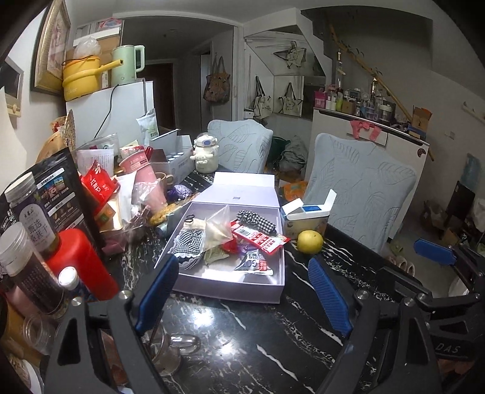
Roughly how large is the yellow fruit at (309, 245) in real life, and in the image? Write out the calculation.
Actual size ≈ 5.2 cm
Opposite edges: (309, 254), (310, 229)
Size in pixels = sqrt((310 - 309)^2 + (254 - 229)^2) = 25 px
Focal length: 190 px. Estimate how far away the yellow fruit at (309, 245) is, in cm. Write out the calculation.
Distance from the camera = focal length * actual size / size in pixels = 190 * 5.2 / 25 = 39.5 cm
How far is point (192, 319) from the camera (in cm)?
26.0
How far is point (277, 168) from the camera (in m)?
2.214
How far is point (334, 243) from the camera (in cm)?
41.6
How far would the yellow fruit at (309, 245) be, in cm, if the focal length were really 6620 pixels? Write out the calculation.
Distance from the camera = focal length * actual size / size in pixels = 6620 * 5.2 / 25 = 1377.0 cm
